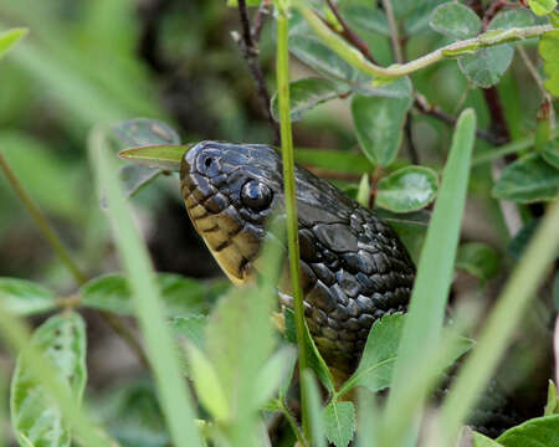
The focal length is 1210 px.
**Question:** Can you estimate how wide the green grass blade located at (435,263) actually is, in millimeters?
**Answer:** Roughly 7 millimeters.

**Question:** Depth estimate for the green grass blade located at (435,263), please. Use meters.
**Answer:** Close to 0.247 meters.

